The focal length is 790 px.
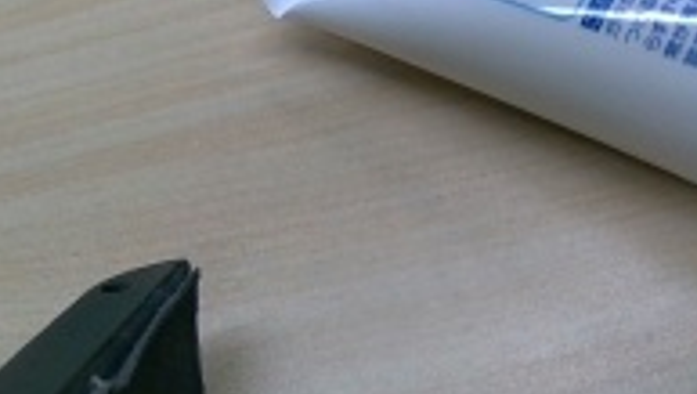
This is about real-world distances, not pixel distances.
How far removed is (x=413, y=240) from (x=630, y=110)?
36mm

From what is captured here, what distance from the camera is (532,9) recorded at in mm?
111

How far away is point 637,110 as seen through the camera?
10.5 centimetres

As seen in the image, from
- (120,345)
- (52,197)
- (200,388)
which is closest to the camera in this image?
(120,345)

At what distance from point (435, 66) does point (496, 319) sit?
4.0cm

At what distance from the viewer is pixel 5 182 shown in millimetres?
127

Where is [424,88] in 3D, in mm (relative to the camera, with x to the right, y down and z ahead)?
(13, -18, 129)

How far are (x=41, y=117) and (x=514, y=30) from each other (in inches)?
3.01

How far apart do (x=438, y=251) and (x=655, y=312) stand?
0.033 m

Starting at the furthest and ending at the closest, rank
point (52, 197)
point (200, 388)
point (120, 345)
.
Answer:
point (52, 197), point (200, 388), point (120, 345)

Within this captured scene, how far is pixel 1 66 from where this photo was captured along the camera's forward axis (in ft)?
0.451

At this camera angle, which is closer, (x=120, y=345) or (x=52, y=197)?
(x=120, y=345)

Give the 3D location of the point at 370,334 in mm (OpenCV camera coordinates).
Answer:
(3, 19, 110)

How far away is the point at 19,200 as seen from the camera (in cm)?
12.5

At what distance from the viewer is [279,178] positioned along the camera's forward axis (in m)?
0.123

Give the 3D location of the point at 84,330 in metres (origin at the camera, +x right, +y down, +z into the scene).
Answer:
(-0.025, 0.013, 0.076)

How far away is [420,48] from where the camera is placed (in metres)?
0.121

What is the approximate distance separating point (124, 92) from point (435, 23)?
52mm

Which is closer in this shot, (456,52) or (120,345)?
(120,345)

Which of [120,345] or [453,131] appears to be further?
[453,131]

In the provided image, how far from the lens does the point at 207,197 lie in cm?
12.2

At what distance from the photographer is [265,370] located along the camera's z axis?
10.8 centimetres

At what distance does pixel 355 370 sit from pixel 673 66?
0.194ft
